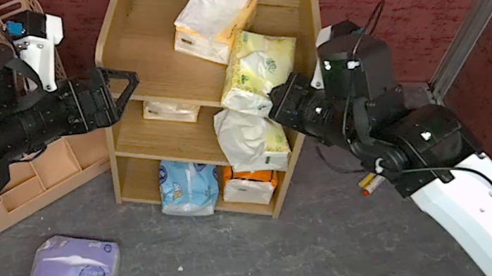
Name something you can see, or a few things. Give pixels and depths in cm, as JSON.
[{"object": "purple tissue pack", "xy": [80, 270], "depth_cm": 86.3}, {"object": "small beige tissue box", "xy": [153, 112], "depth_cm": 91.8}, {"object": "wooden slotted desk organizer", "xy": [29, 176], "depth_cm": 98.2}, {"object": "blue tissue pack", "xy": [186, 188], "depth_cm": 96.9}]
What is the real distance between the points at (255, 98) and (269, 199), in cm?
32.2
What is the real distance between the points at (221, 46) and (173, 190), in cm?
32.2
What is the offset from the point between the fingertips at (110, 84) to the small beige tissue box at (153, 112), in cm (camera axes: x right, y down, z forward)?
4.7, 2.6, 25.6
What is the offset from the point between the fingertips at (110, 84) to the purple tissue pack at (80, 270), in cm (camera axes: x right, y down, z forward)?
-7.5, 29.6, 20.0
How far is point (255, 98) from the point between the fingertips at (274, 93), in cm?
2.9
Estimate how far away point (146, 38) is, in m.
0.86
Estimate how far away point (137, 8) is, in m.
0.91
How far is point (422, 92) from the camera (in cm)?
123.3
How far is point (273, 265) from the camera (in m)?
0.94
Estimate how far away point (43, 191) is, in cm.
98.8
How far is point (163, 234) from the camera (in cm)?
98.1
